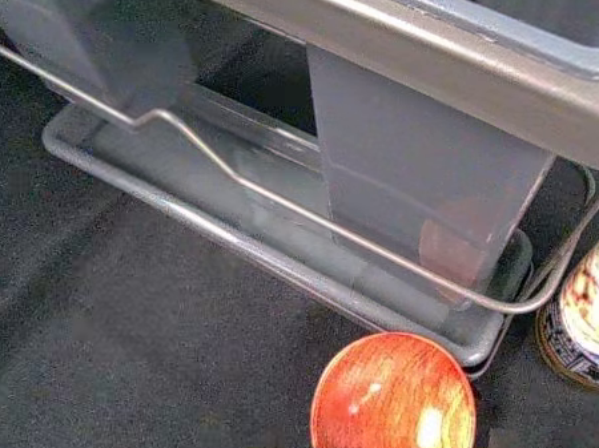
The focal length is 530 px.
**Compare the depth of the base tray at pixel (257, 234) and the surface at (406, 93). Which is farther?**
the base tray at pixel (257, 234)

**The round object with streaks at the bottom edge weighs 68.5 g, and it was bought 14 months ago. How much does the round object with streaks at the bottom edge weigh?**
It weighs 68.5 g.

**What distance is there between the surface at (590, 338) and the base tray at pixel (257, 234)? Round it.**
approximately 14 cm

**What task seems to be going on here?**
No action is clearly under way, though the camera may be near the rack to move something to or from it.

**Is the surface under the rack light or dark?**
Dark

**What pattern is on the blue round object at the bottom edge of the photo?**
The round object at the bottom is reddish-orange rather than blue, and it has a wood-grain look.

